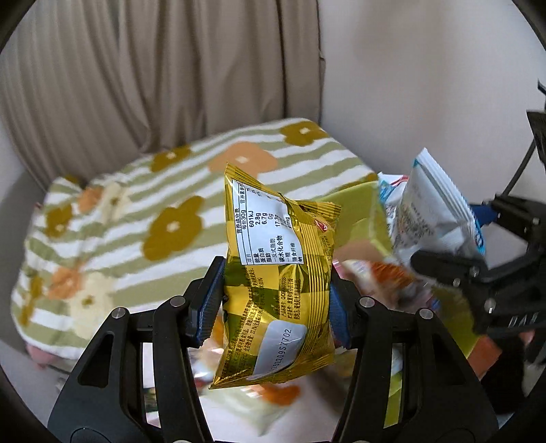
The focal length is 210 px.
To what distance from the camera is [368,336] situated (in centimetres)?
5.6

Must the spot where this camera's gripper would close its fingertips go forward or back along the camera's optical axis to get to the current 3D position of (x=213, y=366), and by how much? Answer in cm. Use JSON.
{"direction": "forward", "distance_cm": 8.7}

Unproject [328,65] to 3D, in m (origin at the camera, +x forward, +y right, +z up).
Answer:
(1.028, 0.334, 0.886)

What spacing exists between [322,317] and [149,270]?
671 mm

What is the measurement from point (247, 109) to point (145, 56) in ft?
2.179

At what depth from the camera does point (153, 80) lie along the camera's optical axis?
783 millimetres

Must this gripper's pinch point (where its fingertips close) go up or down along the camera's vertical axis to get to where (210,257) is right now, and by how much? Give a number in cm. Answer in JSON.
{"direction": "down", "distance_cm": 10.0}

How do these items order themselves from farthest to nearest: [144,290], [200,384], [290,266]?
[144,290], [200,384], [290,266]

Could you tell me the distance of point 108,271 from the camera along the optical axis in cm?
59.6

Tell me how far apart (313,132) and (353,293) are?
1.112 meters

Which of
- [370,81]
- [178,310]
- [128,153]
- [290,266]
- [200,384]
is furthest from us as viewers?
[128,153]

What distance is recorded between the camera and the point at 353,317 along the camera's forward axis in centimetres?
7.1

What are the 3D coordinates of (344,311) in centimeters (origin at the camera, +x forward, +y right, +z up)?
(7.4, 2.9, -4.1)

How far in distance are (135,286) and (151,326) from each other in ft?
2.211

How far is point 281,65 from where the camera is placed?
100.3 centimetres

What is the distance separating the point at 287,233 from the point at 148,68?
114.7 centimetres

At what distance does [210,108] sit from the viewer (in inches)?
39.93

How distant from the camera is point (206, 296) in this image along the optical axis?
8.0cm

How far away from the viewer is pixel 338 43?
851 millimetres

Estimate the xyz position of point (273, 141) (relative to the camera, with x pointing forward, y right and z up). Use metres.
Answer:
(1.037, 0.000, 0.354)

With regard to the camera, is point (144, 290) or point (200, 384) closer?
point (200, 384)

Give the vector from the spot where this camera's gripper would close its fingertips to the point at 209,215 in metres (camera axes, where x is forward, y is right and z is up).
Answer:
(0.565, -0.219, 0.020)

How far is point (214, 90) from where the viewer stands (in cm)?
95.0

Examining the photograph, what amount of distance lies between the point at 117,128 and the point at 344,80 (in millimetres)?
1303

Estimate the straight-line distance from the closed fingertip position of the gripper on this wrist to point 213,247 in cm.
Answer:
51.3

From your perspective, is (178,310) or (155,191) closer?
(178,310)

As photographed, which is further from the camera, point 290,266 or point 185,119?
point 185,119
